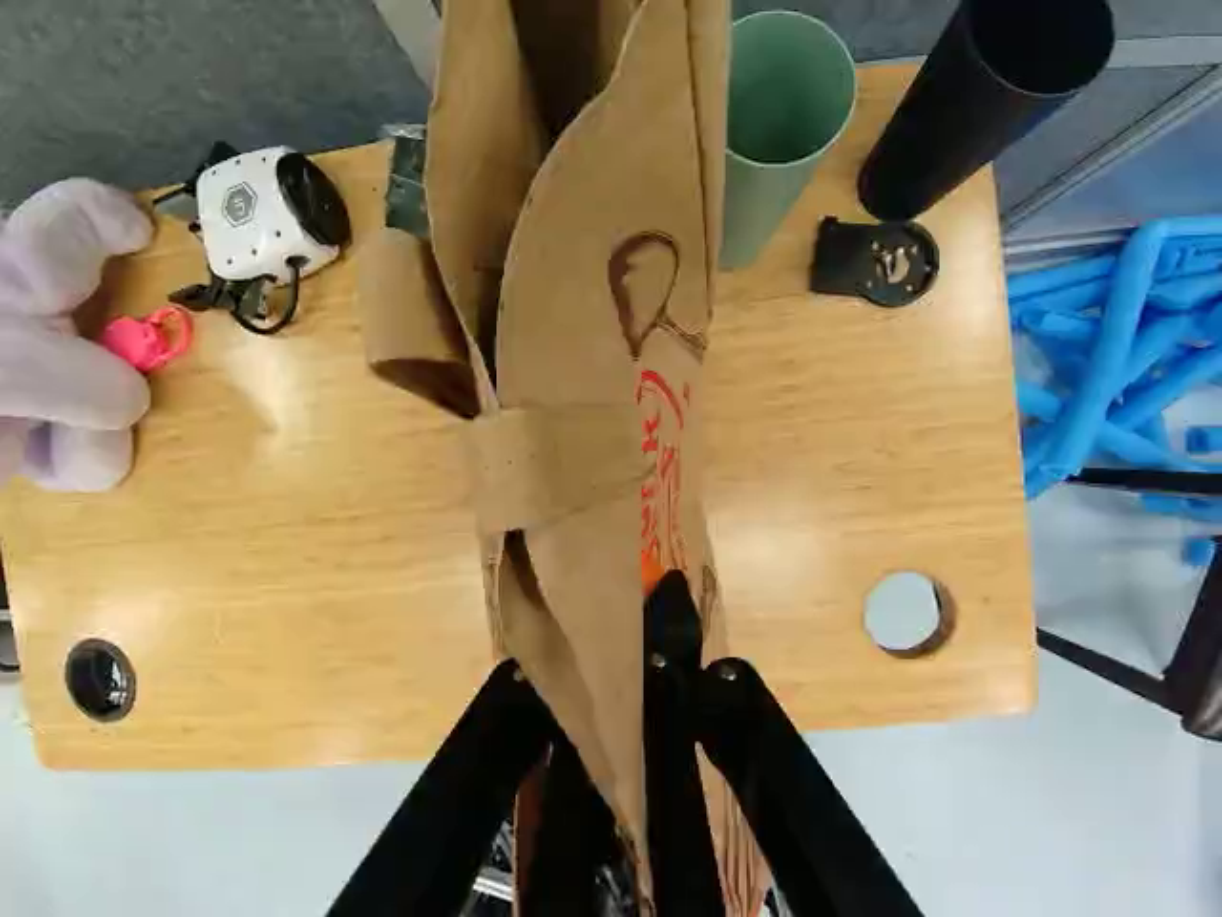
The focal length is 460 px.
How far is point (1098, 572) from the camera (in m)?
1.063
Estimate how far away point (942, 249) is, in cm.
40.6
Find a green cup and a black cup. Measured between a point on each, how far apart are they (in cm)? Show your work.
Green cup: at (791, 65), depth: about 27.3 cm
Black cup: at (1007, 62), depth: about 29.2 cm
Gap in the image plane: about 15.6 cm
Depth gap = 29.2 - 27.3 = 1.9 cm
Total distance = sqrt(gap in the image plane^2 + depth gap^2) = sqrt(15.6^2 + 1.9^2) = 15.7 cm
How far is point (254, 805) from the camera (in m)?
1.220
